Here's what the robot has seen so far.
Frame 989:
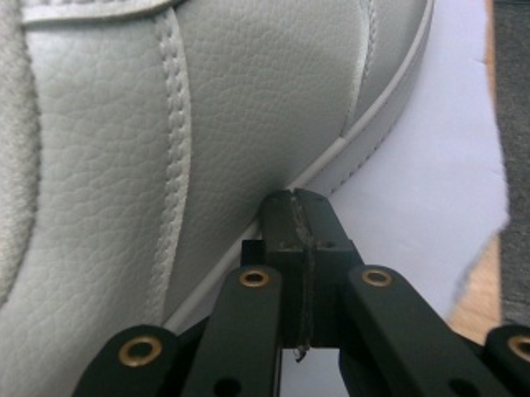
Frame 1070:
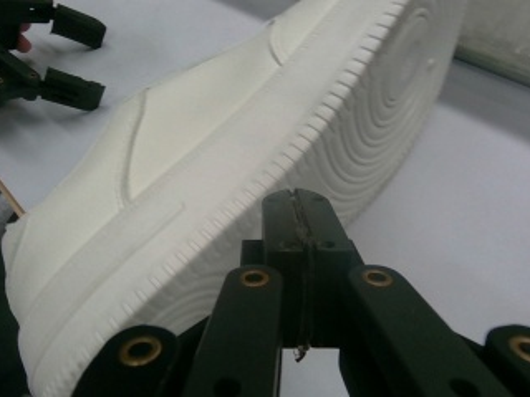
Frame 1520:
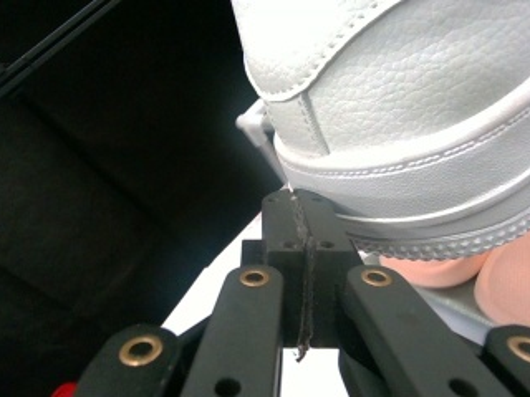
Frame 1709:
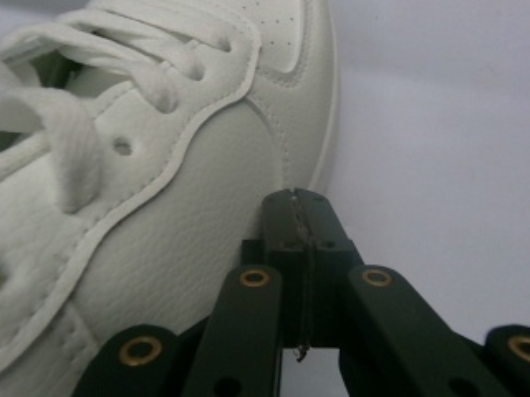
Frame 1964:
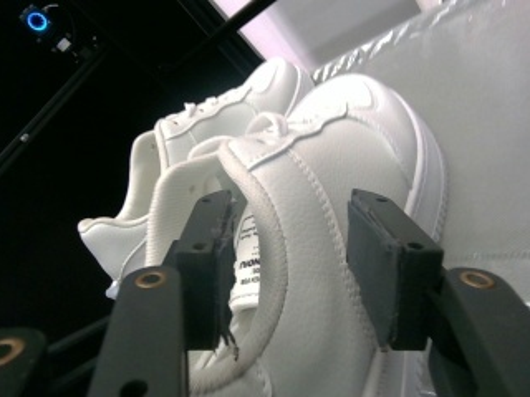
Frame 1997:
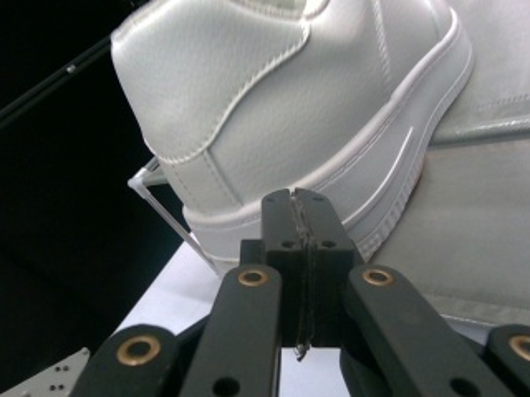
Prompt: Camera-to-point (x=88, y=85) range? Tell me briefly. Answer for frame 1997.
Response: Point (x=88, y=85) lies at roughly 119.9 centimetres from the camera.

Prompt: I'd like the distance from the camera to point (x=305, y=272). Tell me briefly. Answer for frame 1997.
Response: From the lens, point (x=305, y=272) is about 8.0 centimetres away.

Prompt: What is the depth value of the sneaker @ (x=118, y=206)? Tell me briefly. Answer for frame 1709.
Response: Measured from the camera, the sneaker @ (x=118, y=206) is 7.5 centimetres away.

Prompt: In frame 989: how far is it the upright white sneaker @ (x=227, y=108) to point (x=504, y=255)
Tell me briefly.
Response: From the upright white sneaker @ (x=227, y=108) to point (x=504, y=255) it is 88.9 centimetres.

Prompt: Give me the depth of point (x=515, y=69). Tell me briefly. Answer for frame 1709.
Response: Point (x=515, y=69) sits 18.2 centimetres from the camera.

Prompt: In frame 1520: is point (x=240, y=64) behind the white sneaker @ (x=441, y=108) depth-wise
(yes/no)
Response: yes

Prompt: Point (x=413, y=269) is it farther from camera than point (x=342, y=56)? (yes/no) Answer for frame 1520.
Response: yes

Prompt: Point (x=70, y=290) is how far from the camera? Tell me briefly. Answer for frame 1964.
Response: The distance between the lens and point (x=70, y=290) is 116.1 centimetres.

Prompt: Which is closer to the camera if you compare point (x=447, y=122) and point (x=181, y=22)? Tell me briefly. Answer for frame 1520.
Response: The nearer to the camera, of point (x=447, y=122) and point (x=181, y=22), is point (x=447, y=122).

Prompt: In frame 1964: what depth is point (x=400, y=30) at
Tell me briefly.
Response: Point (x=400, y=30) has a depth from the camera of 33.5 centimetres.

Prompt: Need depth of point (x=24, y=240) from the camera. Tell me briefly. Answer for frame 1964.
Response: The estimated depth of point (x=24, y=240) from the camera is 107.5 centimetres.

